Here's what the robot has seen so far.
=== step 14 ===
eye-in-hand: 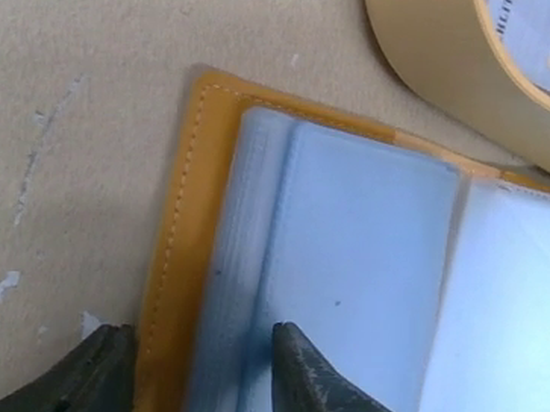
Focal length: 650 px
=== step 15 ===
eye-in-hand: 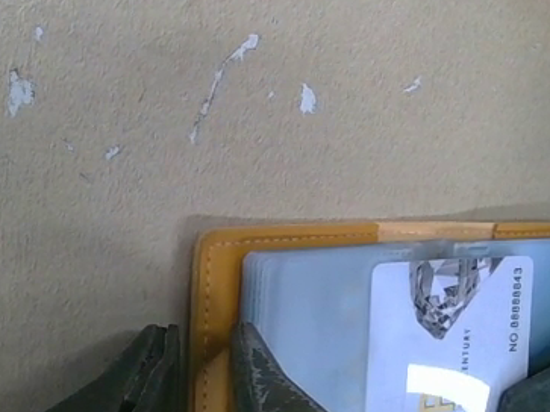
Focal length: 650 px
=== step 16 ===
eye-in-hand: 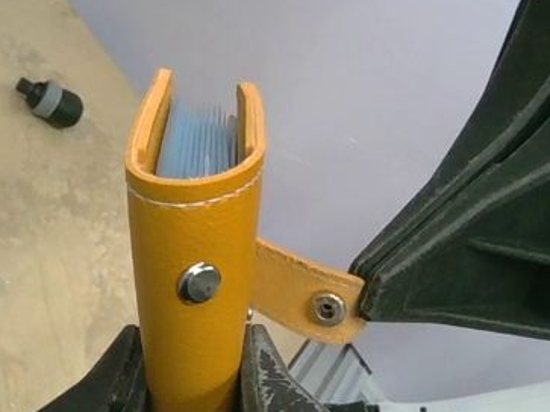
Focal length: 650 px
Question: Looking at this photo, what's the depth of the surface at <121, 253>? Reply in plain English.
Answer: Close to 25.3 inches.

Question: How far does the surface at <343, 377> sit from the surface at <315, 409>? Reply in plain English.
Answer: Around 28.8 inches, point to point.

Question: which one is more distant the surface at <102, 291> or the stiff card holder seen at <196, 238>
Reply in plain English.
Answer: The surface at <102, 291> is further.

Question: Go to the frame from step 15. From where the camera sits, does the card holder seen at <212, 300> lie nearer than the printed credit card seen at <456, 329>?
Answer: yes

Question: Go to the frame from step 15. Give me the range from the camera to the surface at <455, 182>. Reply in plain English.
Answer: Approximately 7.9 inches.

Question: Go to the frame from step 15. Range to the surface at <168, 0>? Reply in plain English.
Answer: Somewhere near 5.7 inches.

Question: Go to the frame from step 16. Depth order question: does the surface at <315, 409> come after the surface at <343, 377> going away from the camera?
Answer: no

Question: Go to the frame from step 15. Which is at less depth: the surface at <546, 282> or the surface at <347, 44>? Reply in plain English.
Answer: The surface at <347, 44> sits closer.

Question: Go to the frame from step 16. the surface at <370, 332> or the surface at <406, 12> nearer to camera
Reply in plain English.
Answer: The surface at <406, 12> is closest.

